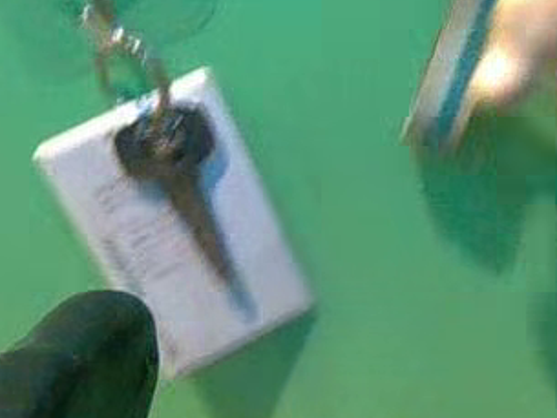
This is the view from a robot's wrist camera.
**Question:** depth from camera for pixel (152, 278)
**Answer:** ~206 mm.

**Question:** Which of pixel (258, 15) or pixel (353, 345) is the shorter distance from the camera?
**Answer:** Pixel (258, 15).

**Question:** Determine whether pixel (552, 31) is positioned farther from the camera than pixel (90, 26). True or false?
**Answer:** False.

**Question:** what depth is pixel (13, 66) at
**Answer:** ~191 mm.

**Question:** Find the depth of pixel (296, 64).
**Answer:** ~191 mm.

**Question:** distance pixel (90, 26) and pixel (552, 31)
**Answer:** ~108 mm.

